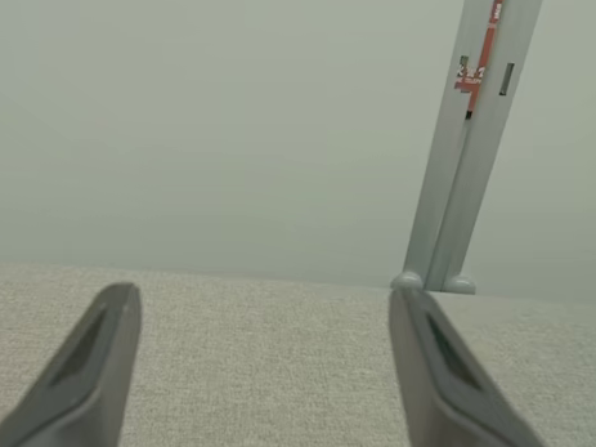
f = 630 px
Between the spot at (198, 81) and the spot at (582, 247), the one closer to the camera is the spot at (198, 81).
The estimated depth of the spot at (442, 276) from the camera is 80.7 cm.
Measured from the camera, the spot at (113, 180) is 72.8 cm away.
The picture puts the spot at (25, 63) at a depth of 67.1 cm.
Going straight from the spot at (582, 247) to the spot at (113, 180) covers 57.8 cm.
